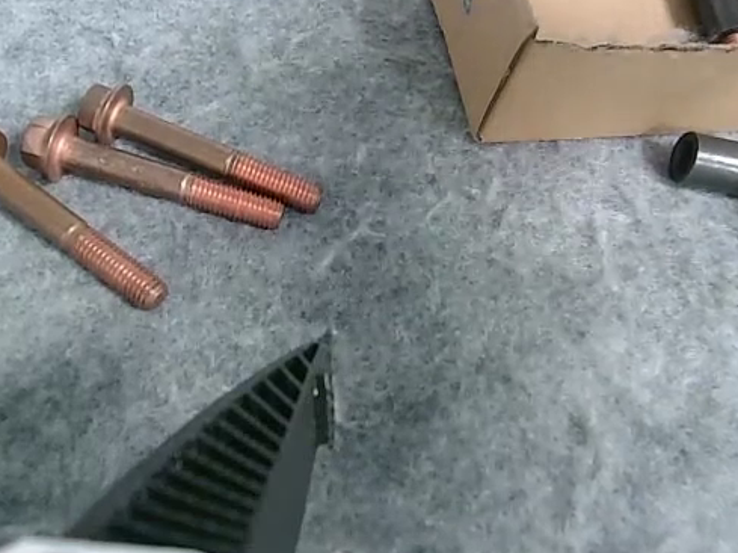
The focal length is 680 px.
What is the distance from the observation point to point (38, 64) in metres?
0.221

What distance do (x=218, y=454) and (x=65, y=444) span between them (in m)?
0.092

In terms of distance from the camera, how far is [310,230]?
0.208 metres

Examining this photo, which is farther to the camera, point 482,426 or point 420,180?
point 420,180

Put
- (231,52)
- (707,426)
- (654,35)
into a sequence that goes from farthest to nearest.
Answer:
(654,35) > (231,52) > (707,426)

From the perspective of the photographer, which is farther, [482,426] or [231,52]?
[231,52]

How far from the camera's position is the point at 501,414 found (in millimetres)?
192

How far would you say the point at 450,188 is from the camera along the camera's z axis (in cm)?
22.2

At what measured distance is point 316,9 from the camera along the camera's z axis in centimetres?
24.8

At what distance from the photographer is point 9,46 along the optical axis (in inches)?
8.74

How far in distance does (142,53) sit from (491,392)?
158 mm

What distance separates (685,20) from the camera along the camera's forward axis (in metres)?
0.272

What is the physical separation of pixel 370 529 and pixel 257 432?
0.263ft

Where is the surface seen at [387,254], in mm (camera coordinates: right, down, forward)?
(6, -7, 209)

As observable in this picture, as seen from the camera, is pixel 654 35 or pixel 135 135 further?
pixel 654 35

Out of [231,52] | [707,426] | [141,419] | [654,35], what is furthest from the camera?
[654,35]

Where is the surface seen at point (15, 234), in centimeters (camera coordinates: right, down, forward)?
(-10.0, -1.2, 19.4)

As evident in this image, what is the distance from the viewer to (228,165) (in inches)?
8.03

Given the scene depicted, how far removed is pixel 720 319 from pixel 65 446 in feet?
0.634

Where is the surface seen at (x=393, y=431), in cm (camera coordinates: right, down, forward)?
(0.7, 4.2, 18.6)

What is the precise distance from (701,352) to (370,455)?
108 mm

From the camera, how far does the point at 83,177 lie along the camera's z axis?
0.673 ft

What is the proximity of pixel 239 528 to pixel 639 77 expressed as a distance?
0.182 meters
